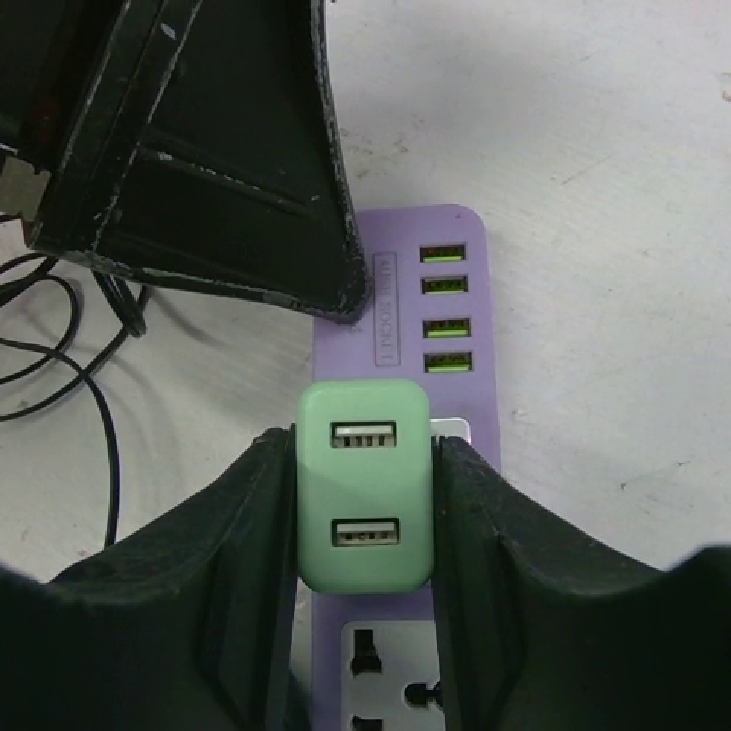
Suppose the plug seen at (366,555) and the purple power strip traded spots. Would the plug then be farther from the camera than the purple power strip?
yes
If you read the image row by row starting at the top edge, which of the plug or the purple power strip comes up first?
the purple power strip
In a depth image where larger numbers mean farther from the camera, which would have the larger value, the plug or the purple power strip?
the purple power strip
